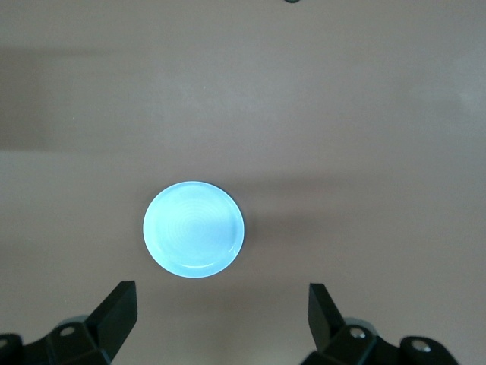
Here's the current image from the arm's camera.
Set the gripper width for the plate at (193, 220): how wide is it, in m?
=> ~0.188 metres
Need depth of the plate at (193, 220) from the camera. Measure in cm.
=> ~55.2 centimetres
